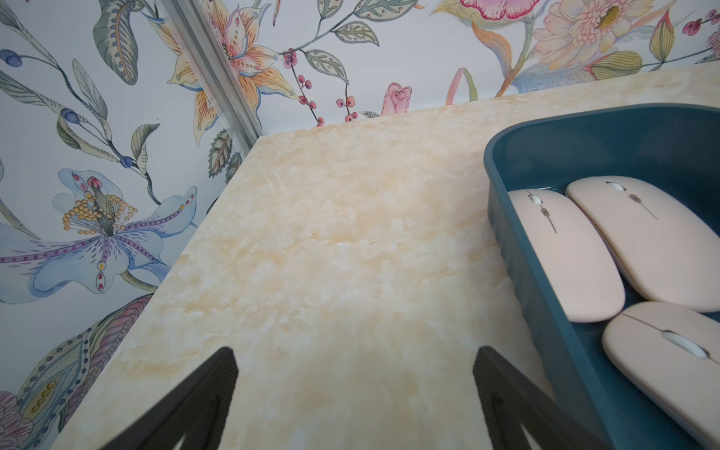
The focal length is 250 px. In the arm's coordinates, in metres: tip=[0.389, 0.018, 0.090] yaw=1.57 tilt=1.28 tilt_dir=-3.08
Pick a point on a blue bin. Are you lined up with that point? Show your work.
Blue bin: at (656, 143)
Spot straight below the gripper: (385, 414)
Offset right in the image ≈ 0.230 m
Offset up in the image ≈ 0.144 m
Image right, in the arm's axes = (cos(yaw), sin(yaw)) = (cos(1.57), sin(1.57)) = (0.001, 1.000)
Image up, in the arm's axes = (-sin(yaw), cos(yaw)) = (-1.000, 0.001)
Move = offset right × image right + offset up × image up = 0.230 × (0.001, 1.000) + 0.144 × (-1.000, 0.001) = (-0.144, 0.230) m
Target = tip + move = (0.389, 0.018) + (-0.144, 0.230) = (0.245, 0.248) m
Distance to move = √((-0.144)² + 0.230²) = 0.271 m
Lined up (within 0.02 m)? 0.271 ≥ 0.02, so no
